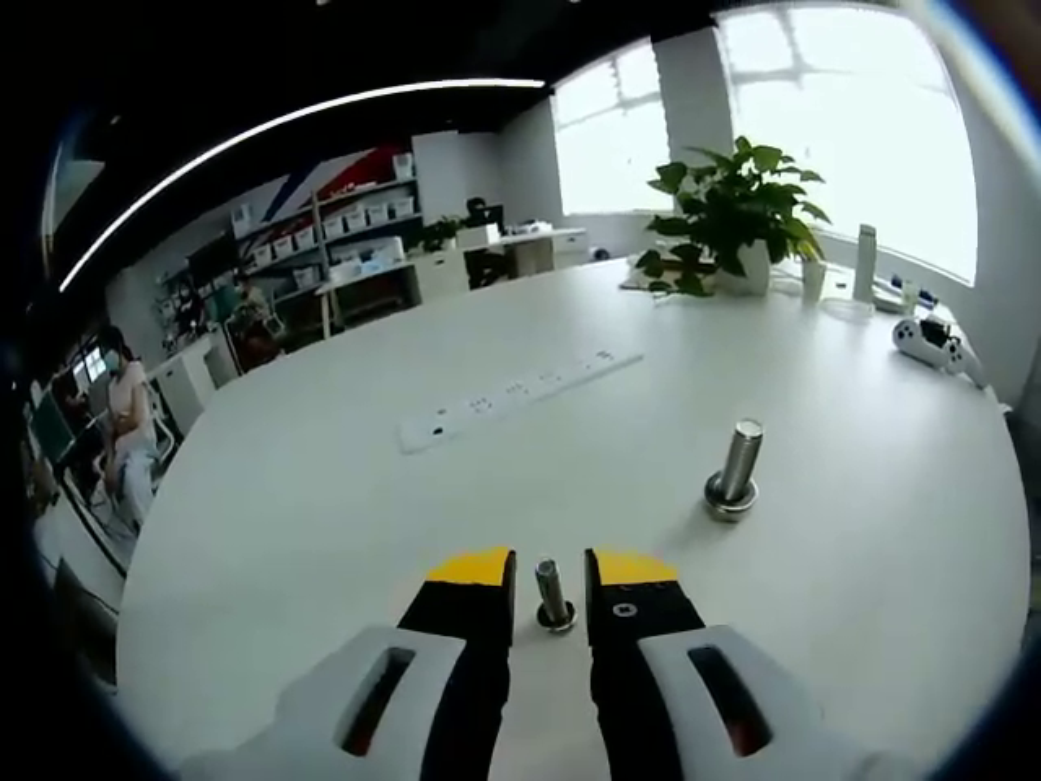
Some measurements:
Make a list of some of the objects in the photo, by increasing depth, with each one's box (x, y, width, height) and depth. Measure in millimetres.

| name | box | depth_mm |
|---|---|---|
| silver metal bolt | [535, 558, 41, 75] | 134 |
| silver metal bolt | [704, 418, 59, 103] | 175 |
| white power strip | [399, 348, 243, 106] | 314 |
| green potted plant | [636, 137, 194, 159] | 487 |
| green potted plant | [408, 216, 56, 38] | 3030 |
| white storage bin | [457, 223, 42, 26] | 3034 |
| white storage bin | [273, 236, 21, 23] | 3453 |
| white storage bin | [294, 226, 22, 25] | 3593 |
| white storage bin | [322, 215, 24, 24] | 3791 |
| white storage bin | [293, 267, 24, 23] | 3800 |
| white storage bin | [342, 203, 26, 30] | 3899 |
| white storage bin | [392, 153, 23, 28] | 3953 |
| white storage bin | [366, 203, 23, 22] | 4065 |
| white storage bin | [390, 197, 25, 21] | 4194 |

